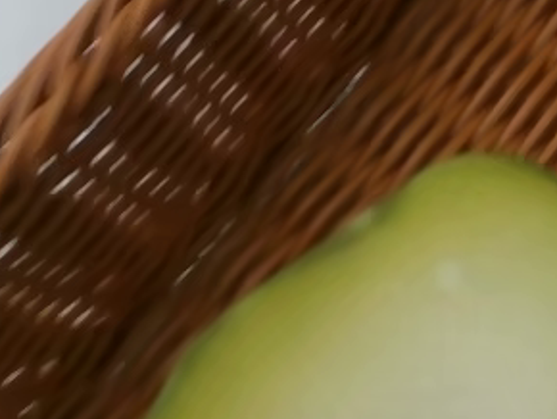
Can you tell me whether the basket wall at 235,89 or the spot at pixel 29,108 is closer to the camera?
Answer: spot at pixel 29,108
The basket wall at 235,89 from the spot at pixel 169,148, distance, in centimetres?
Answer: 1.9
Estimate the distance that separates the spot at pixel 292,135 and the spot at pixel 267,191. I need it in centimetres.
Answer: 1.4
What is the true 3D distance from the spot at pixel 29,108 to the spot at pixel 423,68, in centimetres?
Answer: 9.5
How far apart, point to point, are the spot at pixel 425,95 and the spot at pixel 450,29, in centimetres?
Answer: 1.7
